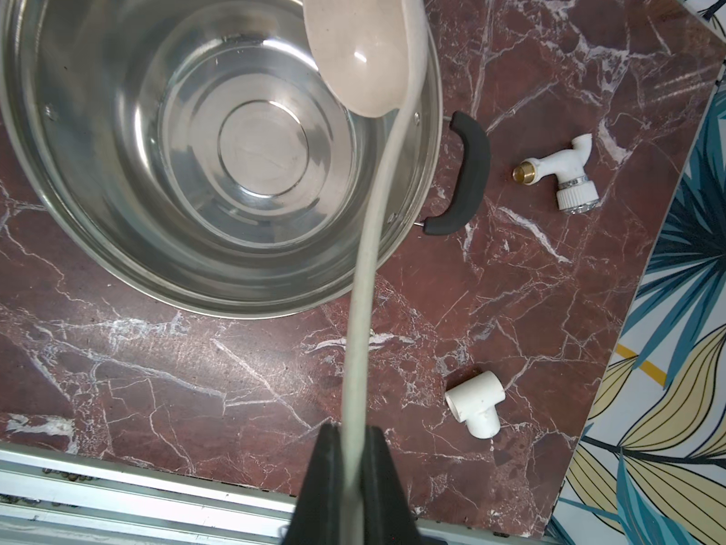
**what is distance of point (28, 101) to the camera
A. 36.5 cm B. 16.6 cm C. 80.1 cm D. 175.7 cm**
B

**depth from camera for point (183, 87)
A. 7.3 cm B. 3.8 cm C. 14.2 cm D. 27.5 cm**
D

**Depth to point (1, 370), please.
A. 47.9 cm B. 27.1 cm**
B

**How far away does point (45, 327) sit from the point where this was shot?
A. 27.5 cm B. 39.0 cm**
A

